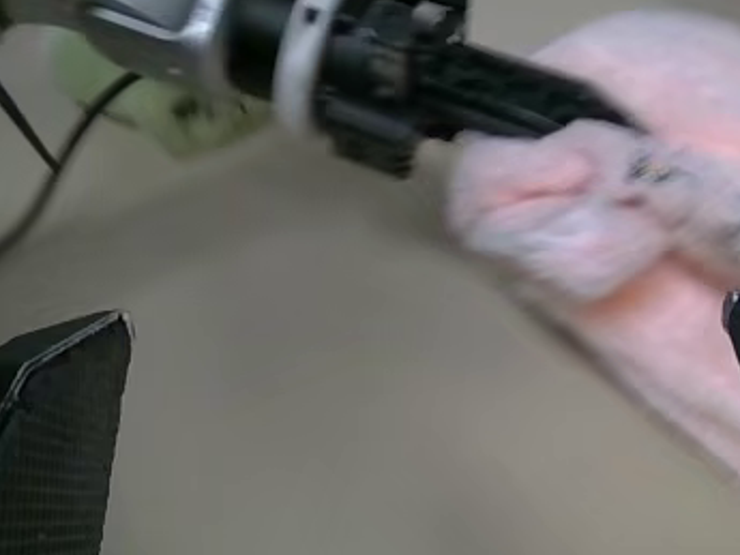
Give the depth of the spot at pixel 584,125 relative to the camera. I need it in millimetres. Roughly 261mm.
Determine the distance from the spot at pixel 584,125 to the spot at pixel 267,93. I need it in millimetres. Roughly 113mm.
What's the depth of the spot at pixel 264,91 in this frame? I need it in millimetres. Roughly 303mm.
Estimate depth: the spot at pixel 670,470. I need it in millimetres. Roughly 266mm.
In this photo, does the spot at pixel 451,78 lie less than 600mm from the point the shot was taken from? True or false? True.
Who's farther from the camera here, the spot at pixel 267,93 or the spot at pixel 565,206? The spot at pixel 267,93.
What's the depth to the spot at pixel 603,161? I need it in millimetres. Roughly 256mm.
